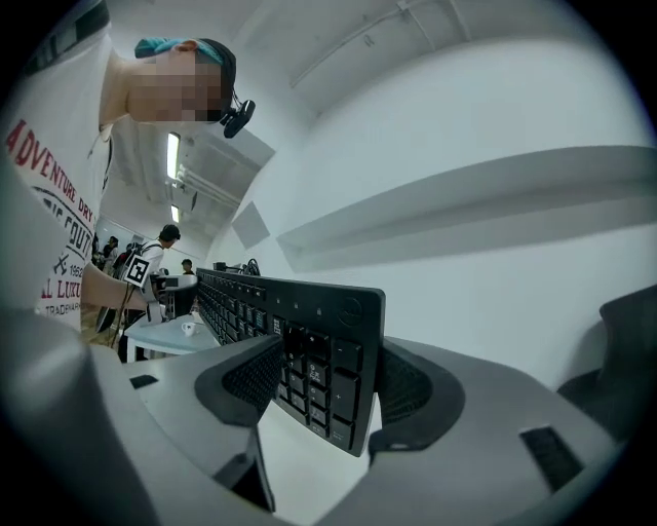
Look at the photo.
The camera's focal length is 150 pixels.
> how much further is pixel (x=293, y=209) than pixel (x=329, y=369) from the cam
Give it in cm.
65.9 cm
> What distance is pixel (x=318, y=148) from the camera at? Give it in cm.
85.8 cm
> In this picture, how far from the camera is pixel (x=460, y=195)? Give it in cm.
33.1 cm
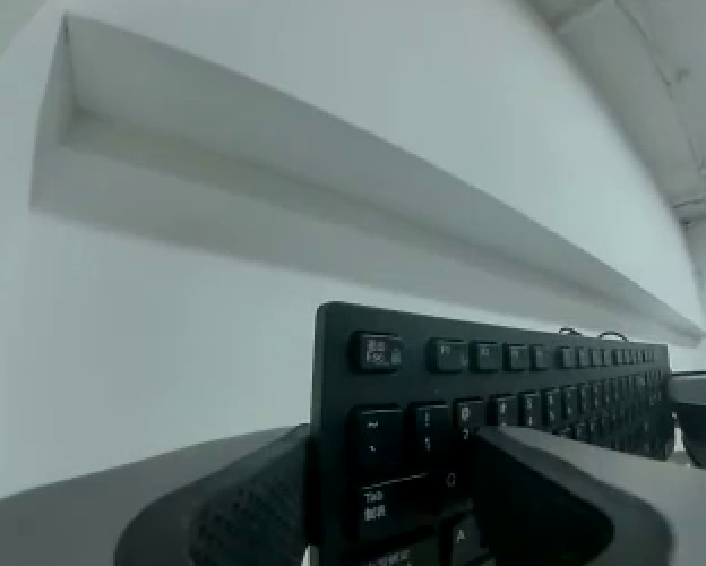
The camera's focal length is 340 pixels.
> how much further is pixel (x=643, y=96) than pixel (x=105, y=114) from the cam
Give it in cm.
128.6 cm
> What distance is pixel (x=118, y=250) from the camera at? Give it in cm.
37.6 cm
> In this picture, how far from the camera is pixel (x=614, y=73)? Give it in cm.
158.0 cm
